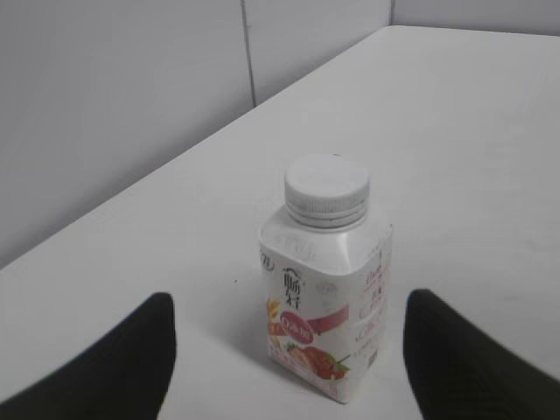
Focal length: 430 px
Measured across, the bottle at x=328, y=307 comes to 62 mm.
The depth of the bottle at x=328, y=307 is 197 mm.
